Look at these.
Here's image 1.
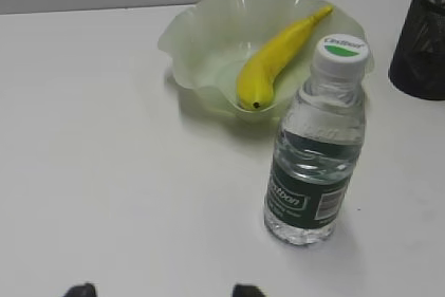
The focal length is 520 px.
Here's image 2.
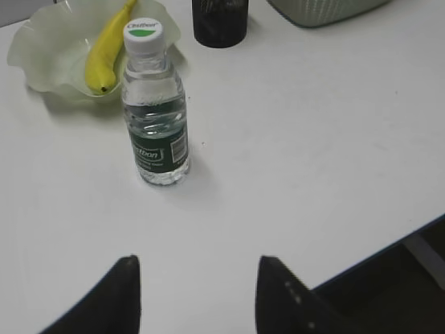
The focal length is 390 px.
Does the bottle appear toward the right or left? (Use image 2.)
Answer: left
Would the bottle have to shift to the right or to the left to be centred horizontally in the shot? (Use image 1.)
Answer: left
